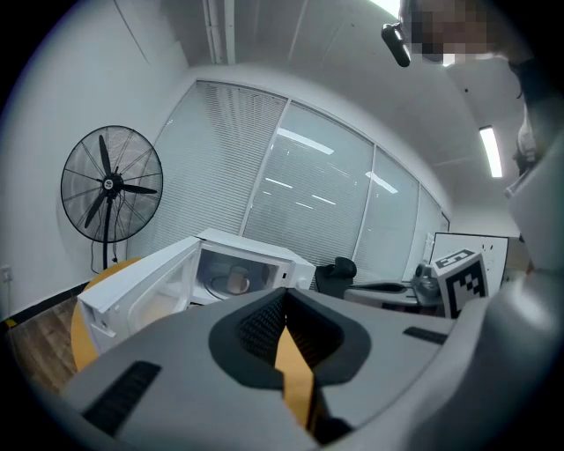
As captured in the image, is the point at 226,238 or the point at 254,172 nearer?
the point at 226,238

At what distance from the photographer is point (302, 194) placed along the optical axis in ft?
3.70

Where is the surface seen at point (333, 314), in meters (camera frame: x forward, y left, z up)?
(0.061, -0.027, -0.049)

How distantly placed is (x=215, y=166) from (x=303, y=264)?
40.50 inches

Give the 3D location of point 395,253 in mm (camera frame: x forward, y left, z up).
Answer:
(1383, -1416, -362)

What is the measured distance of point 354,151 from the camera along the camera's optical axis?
123.2cm

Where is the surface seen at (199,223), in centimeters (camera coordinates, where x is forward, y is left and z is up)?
(97.2, 68.0, 1.3)

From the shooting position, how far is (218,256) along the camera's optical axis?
0.63 metres

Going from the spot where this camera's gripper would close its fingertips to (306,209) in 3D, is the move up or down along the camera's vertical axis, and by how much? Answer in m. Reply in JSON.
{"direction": "up", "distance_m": 0.189}

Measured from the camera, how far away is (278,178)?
1.09 meters

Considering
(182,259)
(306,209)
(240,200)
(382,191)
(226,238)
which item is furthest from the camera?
(382,191)

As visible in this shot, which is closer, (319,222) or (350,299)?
(350,299)

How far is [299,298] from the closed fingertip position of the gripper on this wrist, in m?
0.02

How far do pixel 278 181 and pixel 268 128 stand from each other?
1.733 feet

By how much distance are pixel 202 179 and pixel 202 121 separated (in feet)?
1.95

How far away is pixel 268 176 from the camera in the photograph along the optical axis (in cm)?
106.9

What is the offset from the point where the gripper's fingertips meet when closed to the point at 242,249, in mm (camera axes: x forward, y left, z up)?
(319, 145, -30)

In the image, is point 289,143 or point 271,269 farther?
point 289,143

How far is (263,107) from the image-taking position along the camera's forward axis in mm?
1039

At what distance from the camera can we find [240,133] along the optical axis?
3.318 ft

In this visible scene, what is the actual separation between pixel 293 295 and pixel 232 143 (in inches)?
49.86

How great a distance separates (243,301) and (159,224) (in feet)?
4.32

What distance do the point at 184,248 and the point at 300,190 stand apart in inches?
39.79

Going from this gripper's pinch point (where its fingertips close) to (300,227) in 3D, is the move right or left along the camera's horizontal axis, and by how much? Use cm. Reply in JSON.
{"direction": "right", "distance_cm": 13.2}

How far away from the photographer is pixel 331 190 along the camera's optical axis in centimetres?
118.2

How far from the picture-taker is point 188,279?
0.33 metres

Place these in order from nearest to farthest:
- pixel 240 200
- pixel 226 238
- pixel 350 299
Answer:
pixel 350 299, pixel 226 238, pixel 240 200
